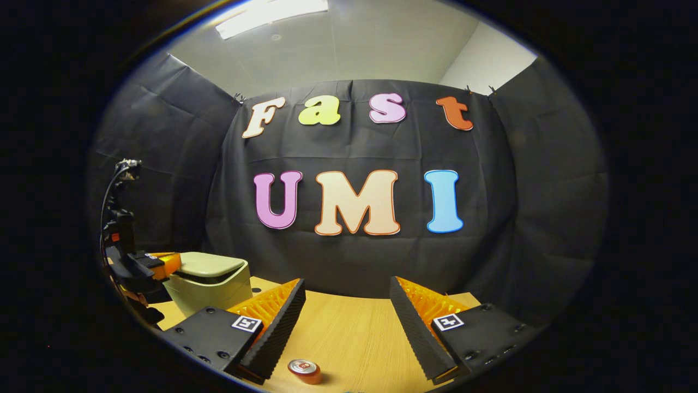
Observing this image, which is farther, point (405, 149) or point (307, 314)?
point (405, 149)

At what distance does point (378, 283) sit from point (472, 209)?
51.0 cm

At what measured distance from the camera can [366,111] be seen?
732 mm

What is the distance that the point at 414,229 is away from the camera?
0.636 m

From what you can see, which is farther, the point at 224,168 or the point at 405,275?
the point at 224,168

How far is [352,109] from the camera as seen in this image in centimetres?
74.5

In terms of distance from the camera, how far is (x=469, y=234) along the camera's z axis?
59.0 centimetres

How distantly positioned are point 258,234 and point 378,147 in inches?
27.70

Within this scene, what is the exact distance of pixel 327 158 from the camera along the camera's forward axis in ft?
2.388

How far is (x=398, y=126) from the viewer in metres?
0.690

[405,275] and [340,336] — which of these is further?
[405,275]

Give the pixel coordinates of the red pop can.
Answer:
[304,370]

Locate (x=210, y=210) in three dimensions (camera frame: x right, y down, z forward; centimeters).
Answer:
(-74.7, -1.8, 78.6)

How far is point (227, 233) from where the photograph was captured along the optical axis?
2.600 feet

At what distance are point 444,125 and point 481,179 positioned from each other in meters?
0.328

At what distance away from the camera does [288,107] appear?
0.801 metres

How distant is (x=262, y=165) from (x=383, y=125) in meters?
0.607

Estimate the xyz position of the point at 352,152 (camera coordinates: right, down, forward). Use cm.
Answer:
(3.0, -29.4, 71.2)

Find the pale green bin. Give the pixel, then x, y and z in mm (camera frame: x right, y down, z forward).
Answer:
[210, 286], at (-225, 138, 209)
